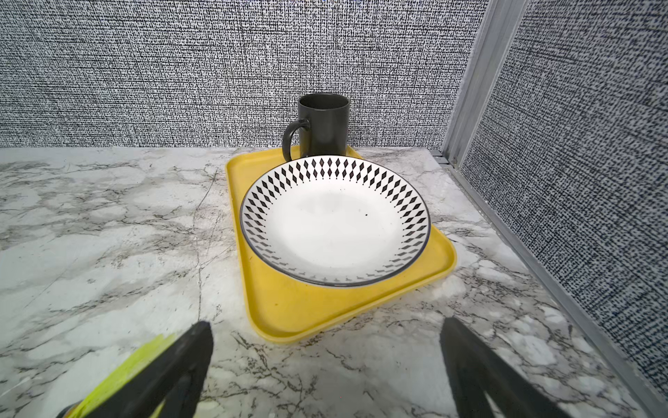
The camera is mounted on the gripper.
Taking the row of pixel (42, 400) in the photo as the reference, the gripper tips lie above it.
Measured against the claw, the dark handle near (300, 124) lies left.
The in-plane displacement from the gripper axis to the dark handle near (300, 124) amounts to 3.7 cm left and 3.5 cm up.
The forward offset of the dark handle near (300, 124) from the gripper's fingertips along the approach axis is 26.7 cm.
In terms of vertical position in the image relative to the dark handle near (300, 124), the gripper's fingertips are further down.
